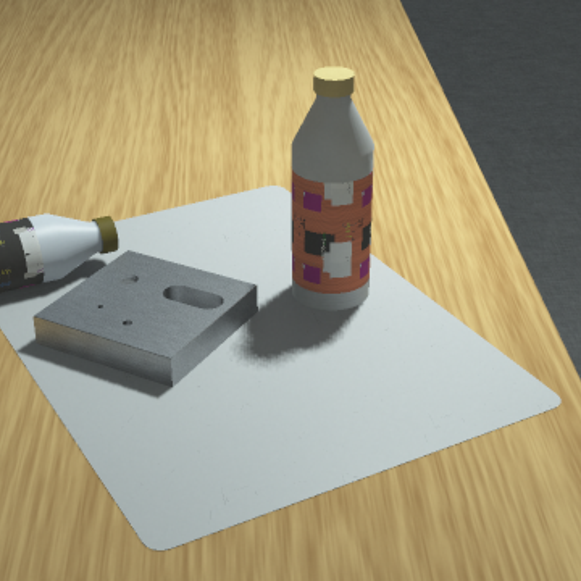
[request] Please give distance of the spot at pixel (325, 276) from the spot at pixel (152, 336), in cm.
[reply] 14.8
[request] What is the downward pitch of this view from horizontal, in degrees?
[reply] 30
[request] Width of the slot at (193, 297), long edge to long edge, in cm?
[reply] 2.3
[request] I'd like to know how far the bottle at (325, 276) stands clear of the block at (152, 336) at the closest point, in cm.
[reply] 3.5
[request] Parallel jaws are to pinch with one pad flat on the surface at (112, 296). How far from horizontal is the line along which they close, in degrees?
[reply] 90
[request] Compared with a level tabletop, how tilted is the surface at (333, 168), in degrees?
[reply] 89
